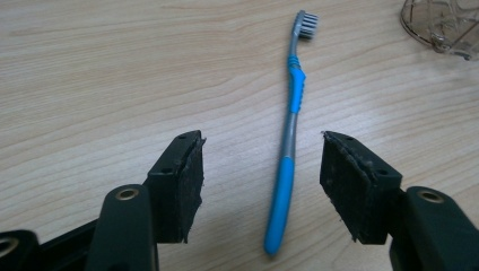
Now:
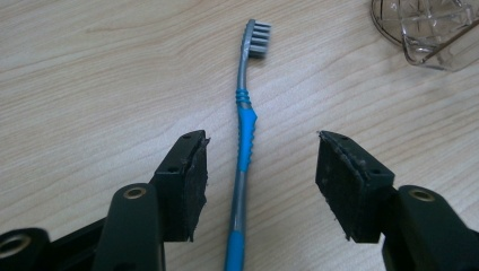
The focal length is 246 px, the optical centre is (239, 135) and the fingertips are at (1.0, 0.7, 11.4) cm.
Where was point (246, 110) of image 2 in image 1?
[297, 70]
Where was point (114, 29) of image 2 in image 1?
[185, 8]
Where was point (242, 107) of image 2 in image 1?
[293, 68]
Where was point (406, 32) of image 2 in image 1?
[433, 31]
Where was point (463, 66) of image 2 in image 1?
out of view
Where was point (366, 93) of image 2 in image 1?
[398, 75]
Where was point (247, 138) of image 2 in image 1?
[297, 91]
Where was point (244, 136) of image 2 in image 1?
[295, 89]
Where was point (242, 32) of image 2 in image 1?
[293, 20]
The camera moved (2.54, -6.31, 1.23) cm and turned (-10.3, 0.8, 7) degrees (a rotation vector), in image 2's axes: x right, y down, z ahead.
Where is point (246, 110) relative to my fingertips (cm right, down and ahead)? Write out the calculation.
In image 1: (297, 70)
Lens distortion: small
Corrected for the turn = (297, 70) rotated by (10.3, -0.8, -7) degrees = (286, 13)
Shift in y = 13 - 110 = -97 px
Pixels from centre = 13 - 135 = -122 px
Depth = (focal length × move down - pixels from centre × move ahead) / shift = (246 × (-6.31) - (-122) × 1.23) / (-97) = (-1552.26 - (-150.06)) / (-97) = -1402.2 / (-97) = 14.5 cm
Right of the camera = (x - centre x) × depth / focal length = (246 - 239) × 14.5 / 246 = 0.4 cm
Down from the camera = (y - centre y) × depth / focal length = (110 - 135) × 14.5 / 246 = -1.5 cm
Offset = (right, down, depth) - fingertips = (0.4, -1.5, 14.5) - (1.0, 0.7, 11.4) = (-0.6, -2.2, 3.1) cm
Between the fingers? no
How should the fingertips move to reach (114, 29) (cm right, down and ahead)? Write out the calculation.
In image 1: (185, 8)
Lens distortion: small
Corrected for the turn = (185, 8) rotated by (10.3, -0.8, -7) degrees = (155, -46)
Shift in y = -46 - 29 = -75 px
Pixels from centre = -46 - 135 = -181 px
Depth = (focal length × move down - pixels from centre × move ahead) / shift = (246 × (-6.31) - (-181) × 1.23) / (-75) = (-1552.26 - (-222.63)) / (-75) = -1329.63 / (-75) = 17.7 cm
Right of the camera = (x - centre x) × depth / focal length = (114 - 239) × 17.7 / 246 = -9.0 cm
Down from the camera = (y - centre y) × depth / focal length = (29 - 135) × 17.7 / 246 = -7.6 cm
Offset = (right, down, depth) - fingertips = (-9.0, -7.6, 17.7) - (1.0, 0.7, 11.4) = (-10.0, -8.3, 6.3) cm
Between the fingers? no
